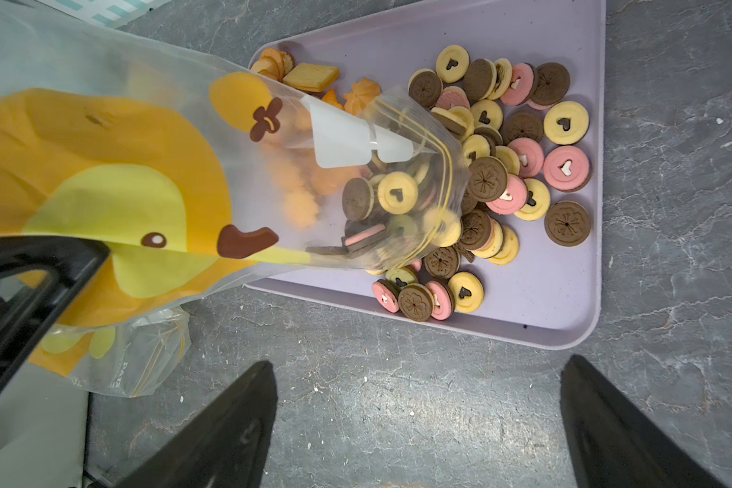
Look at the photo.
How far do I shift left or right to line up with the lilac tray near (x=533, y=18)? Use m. 0.097 m to the right
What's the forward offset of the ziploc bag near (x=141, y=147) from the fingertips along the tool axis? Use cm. 6.1 cm
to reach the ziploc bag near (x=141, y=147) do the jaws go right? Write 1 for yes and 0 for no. 0
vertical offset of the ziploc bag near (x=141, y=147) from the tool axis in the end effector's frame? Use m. 0.050 m up
